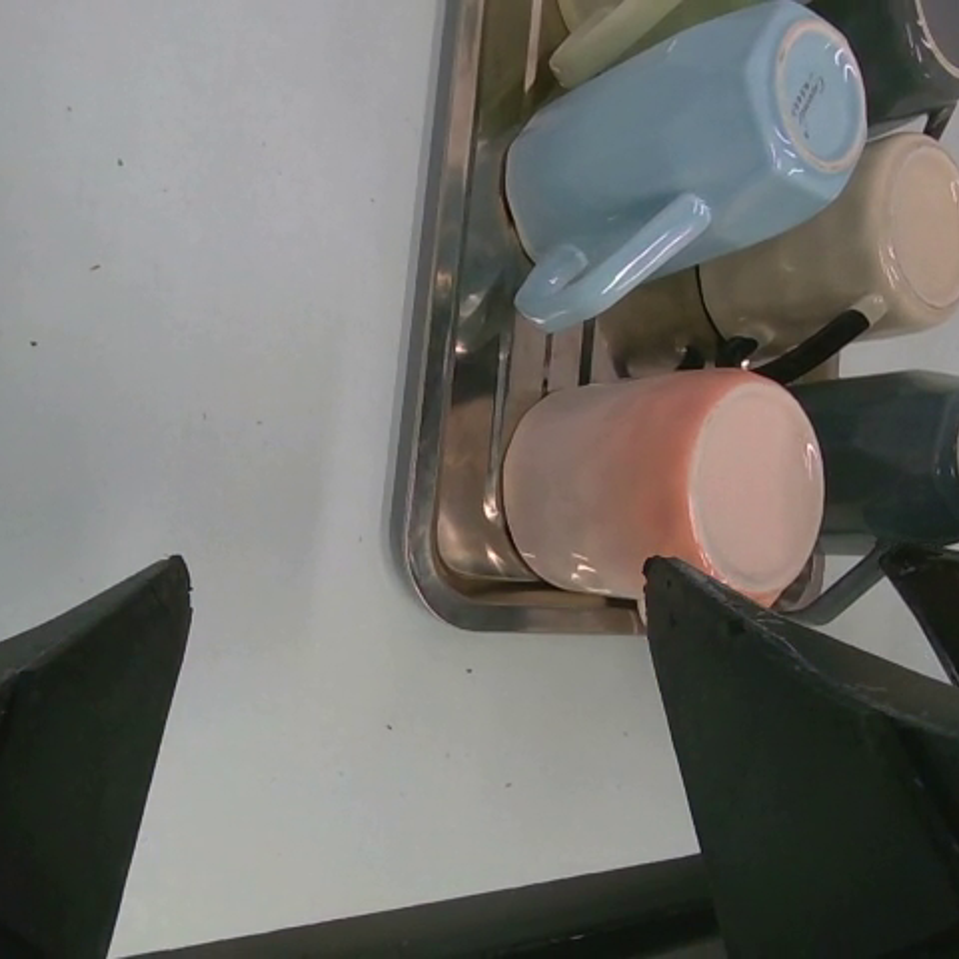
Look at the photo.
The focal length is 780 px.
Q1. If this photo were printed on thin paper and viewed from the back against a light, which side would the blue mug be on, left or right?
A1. left

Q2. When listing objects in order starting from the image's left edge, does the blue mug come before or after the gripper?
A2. after

